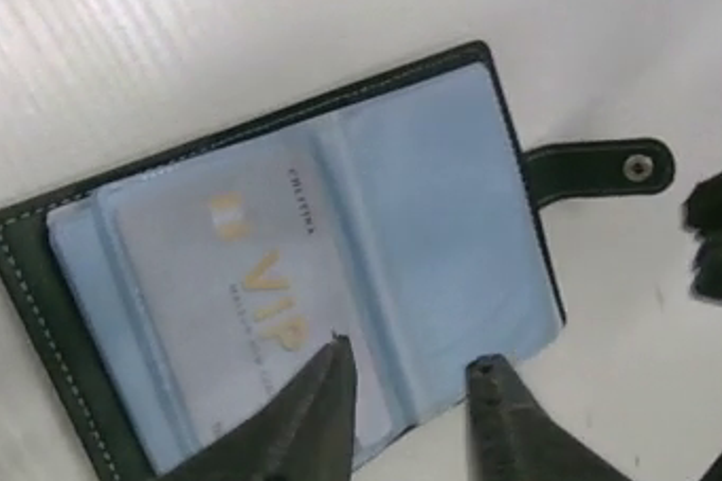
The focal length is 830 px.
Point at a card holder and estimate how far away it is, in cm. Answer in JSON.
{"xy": [174, 280], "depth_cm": 19.8}
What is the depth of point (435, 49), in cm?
26.2
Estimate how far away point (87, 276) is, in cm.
18.5
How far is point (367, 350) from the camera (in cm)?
23.5
